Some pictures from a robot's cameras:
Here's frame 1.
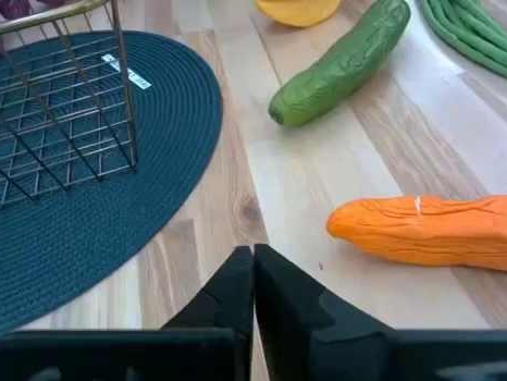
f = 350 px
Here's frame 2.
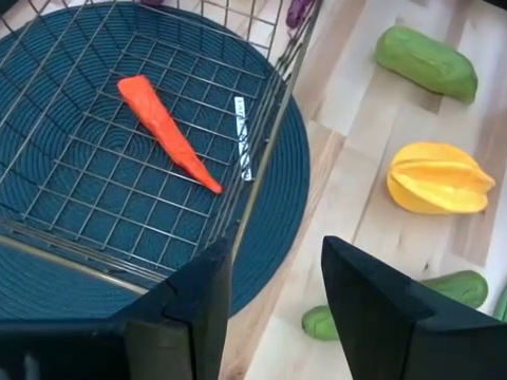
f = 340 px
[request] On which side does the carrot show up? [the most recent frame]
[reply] left
